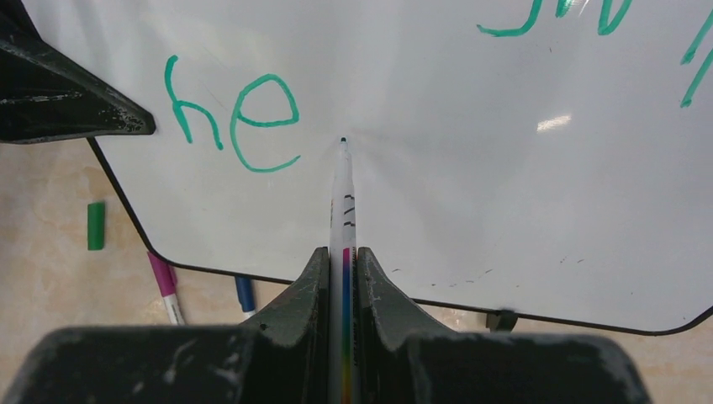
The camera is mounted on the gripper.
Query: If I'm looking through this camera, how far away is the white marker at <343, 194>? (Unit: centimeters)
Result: It's 15.7 centimeters away.
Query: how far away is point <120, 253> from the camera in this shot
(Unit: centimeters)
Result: The depth is 32.3 centimeters.
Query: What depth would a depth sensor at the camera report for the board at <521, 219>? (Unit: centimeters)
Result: Estimated at 21.6 centimeters.
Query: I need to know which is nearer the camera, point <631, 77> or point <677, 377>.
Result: Point <631, 77>, I think.
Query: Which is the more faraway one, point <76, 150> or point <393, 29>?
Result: Point <76, 150> is more distant.
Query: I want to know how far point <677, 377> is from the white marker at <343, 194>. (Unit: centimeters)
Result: roughly 35.3 centimeters
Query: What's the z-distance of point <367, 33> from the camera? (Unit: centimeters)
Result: That's 15.6 centimeters.
